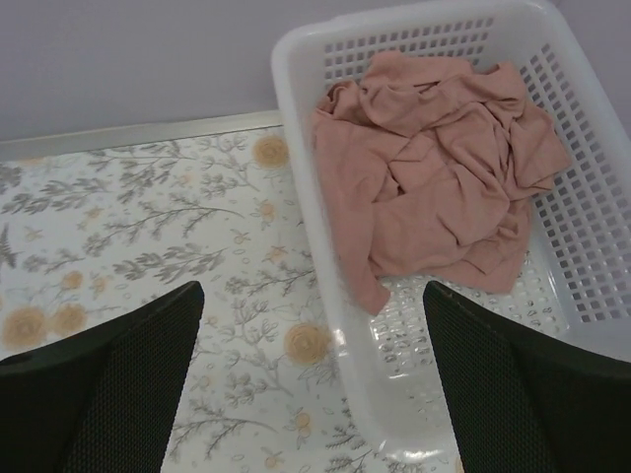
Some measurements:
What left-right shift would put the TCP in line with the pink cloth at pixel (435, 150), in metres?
right by 0.117

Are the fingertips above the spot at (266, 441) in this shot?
yes

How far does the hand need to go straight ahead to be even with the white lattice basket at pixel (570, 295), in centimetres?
11.3

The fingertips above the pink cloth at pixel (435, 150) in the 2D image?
no

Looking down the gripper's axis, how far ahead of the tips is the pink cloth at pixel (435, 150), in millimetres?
231

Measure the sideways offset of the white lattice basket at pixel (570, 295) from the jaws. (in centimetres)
right by 24.0

